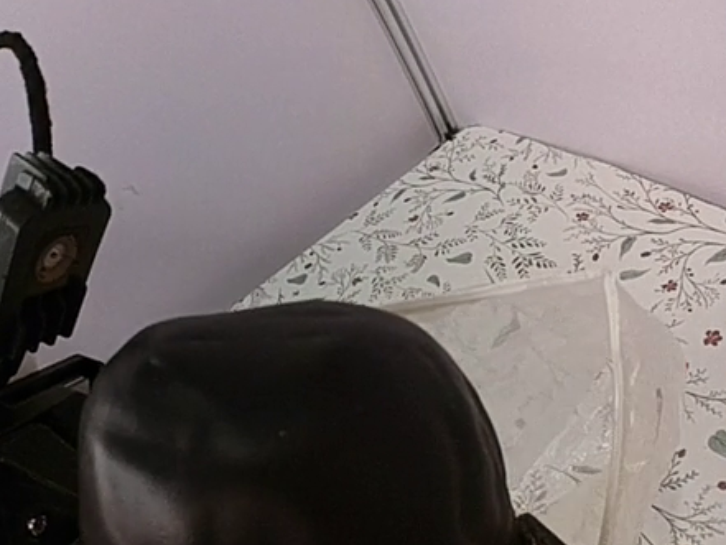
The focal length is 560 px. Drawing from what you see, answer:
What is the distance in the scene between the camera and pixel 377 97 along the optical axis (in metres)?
0.818

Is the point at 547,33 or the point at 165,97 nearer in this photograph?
the point at 547,33

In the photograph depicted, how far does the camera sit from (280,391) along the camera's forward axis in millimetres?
70

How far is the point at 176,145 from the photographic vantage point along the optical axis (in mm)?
694

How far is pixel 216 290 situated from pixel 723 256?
65.3 cm

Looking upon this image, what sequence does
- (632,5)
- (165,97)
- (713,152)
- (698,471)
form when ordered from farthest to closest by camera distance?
(165,97)
(713,152)
(632,5)
(698,471)

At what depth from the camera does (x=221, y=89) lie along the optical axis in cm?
69.6

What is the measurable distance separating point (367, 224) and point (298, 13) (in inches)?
12.05

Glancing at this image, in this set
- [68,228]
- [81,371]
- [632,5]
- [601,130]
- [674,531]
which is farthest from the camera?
[601,130]

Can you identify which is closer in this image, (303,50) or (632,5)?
(632,5)

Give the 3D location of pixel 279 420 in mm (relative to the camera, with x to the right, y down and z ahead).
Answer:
(-10, 18, 68)

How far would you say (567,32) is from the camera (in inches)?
20.96

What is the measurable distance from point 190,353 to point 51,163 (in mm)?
88

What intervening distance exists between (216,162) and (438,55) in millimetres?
354

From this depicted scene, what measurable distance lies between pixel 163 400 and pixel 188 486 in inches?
0.47

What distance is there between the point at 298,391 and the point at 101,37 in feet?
2.222

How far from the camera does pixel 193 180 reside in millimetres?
723

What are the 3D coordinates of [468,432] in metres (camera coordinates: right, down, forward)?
(0.015, 0.023, 0.077)

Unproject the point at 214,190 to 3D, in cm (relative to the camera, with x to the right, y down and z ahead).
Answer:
(-20.2, -11.3, 74.4)

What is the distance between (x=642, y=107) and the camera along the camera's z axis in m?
0.516

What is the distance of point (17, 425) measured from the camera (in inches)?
5.54

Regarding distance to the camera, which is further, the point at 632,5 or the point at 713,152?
the point at 713,152

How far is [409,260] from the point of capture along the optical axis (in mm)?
659
